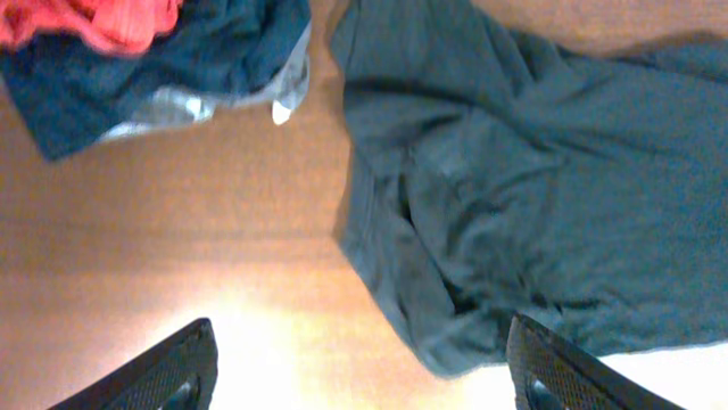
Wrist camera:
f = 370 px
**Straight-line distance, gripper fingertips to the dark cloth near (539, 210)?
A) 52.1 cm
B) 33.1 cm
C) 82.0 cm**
B

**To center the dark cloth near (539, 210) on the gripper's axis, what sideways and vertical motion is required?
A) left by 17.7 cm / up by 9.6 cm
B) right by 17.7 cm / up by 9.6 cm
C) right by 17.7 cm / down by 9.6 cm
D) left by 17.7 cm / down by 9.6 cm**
C

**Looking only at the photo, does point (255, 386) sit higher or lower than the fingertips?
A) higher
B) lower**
B

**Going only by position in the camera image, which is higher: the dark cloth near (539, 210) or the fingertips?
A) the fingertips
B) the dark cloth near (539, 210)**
B

